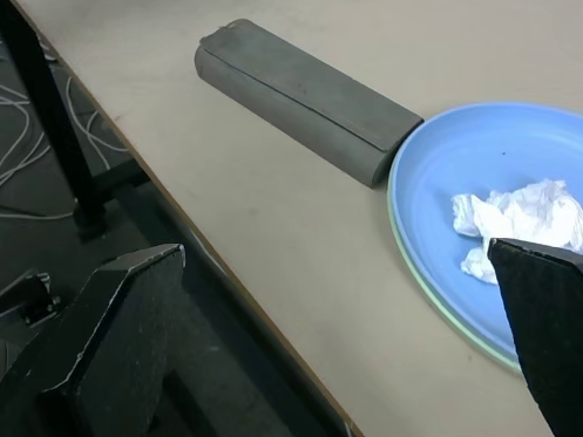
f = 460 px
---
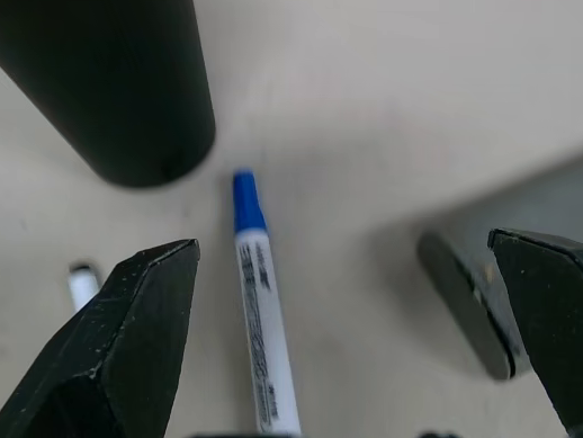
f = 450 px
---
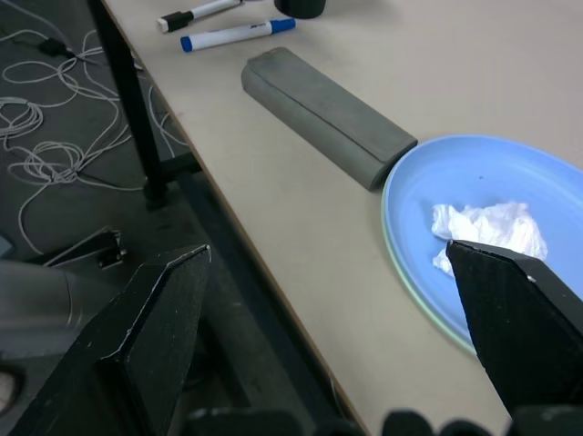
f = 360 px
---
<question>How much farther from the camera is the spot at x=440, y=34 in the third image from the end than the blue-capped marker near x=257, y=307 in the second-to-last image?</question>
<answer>20.7 cm.</answer>
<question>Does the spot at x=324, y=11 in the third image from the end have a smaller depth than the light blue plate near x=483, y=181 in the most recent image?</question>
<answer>Nope.</answer>
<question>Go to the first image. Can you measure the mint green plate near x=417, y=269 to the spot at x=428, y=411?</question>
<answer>6.3 cm.</answer>
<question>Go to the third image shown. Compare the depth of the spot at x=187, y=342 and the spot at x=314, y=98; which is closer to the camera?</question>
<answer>The spot at x=187, y=342.</answer>
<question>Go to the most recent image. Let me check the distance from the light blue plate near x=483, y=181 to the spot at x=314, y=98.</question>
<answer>14.5 cm.</answer>
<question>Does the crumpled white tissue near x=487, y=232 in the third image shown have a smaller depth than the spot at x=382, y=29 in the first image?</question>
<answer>Yep.</answer>
